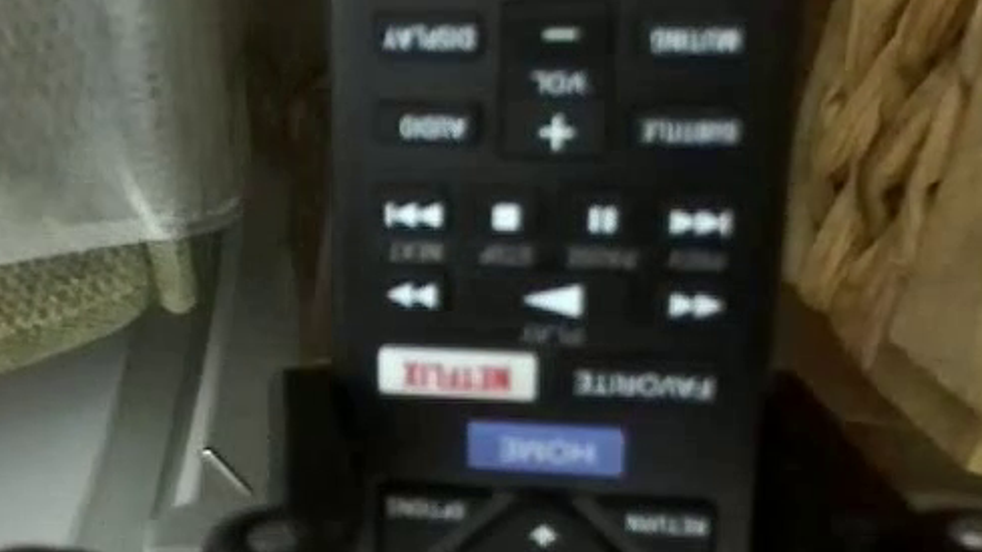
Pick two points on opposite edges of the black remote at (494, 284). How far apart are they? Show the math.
Physical size: about 4.3 cm
Endpoints: (334, 284), (776, 284)
Size in pixels = 776 - 334 = 442 px
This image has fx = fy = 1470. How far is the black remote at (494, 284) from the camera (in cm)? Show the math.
Distance = focal length * physical size / size in pixels = 1470 * 4.3 / 442 = 14.3 cm
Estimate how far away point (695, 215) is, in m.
0.142
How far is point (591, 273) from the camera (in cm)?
14.5
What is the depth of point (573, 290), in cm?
14.6
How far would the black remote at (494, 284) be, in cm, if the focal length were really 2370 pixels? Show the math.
Distance = focal length * physical size / size in pixels = 2370 * 4.3 / 442 = 23.1 cm
